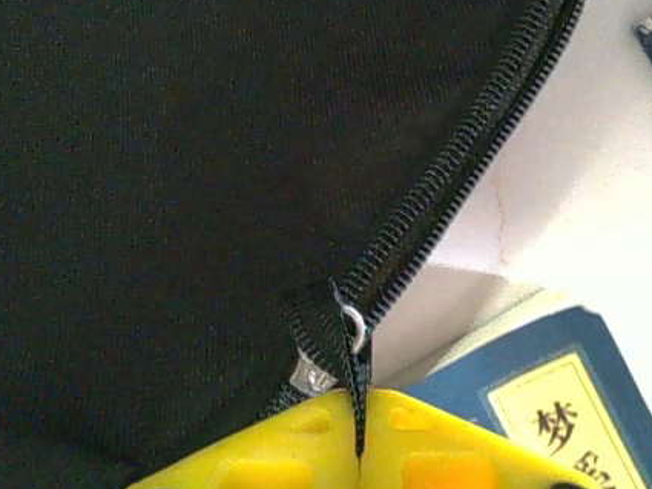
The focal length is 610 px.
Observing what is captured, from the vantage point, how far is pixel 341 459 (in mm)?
73

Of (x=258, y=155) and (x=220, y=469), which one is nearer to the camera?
(x=220, y=469)

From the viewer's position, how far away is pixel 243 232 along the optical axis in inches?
6.43

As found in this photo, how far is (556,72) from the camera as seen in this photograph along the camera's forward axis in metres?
0.21

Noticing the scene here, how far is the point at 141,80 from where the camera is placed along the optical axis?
164 mm

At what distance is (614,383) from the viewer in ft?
0.59

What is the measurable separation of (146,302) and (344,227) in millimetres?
57

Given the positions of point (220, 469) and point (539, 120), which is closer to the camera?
point (220, 469)

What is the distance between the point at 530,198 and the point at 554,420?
74 millimetres

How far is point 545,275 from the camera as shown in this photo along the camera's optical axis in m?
0.21

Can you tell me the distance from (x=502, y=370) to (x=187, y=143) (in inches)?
4.56

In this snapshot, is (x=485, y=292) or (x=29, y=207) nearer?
(x=29, y=207)

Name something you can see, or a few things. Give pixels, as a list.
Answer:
- zipper [482, 132]

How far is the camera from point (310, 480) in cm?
7.2

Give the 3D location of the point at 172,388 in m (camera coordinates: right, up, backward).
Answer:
(-0.040, -0.038, -0.163)

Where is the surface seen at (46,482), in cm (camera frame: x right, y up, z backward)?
(-7.0, -6.0, -15.9)

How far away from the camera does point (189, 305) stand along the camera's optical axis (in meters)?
0.16

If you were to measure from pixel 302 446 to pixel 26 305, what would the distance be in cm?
11.8
